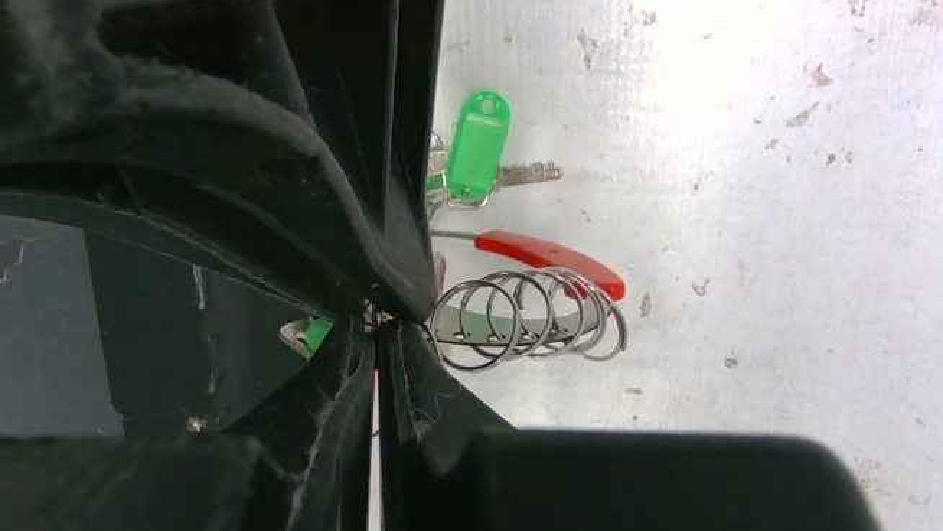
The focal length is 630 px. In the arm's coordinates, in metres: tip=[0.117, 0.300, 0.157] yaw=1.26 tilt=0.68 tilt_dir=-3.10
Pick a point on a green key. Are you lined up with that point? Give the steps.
Green key: at (483, 124)
Spot straight below the gripper: (467, 215)
Offset right in the image ≈ 0.007 m
Offset up in the image ≈ 0.042 m
Image right, in the arm's axes = (cos(yaw), sin(yaw)) = (cos(1.26), sin(1.26)) = (0.306, 0.952)
Image up, in the arm's axes = (-sin(yaw), cos(yaw)) = (-0.952, 0.306)
Move = offset right × image right + offset up × image up = 0.007 × (0.306, 0.952) + 0.042 × (-0.952, 0.306) = (-0.038, 0.020) m
New position = tip + move = (0.117, 0.300) + (-0.038, 0.020) = (0.079, 0.320) m
Distance to move = √((-0.038)² + 0.020²) = 0.043 m
Lined up (within 0.02 m)? 0.043 ≥ 0.02, so no
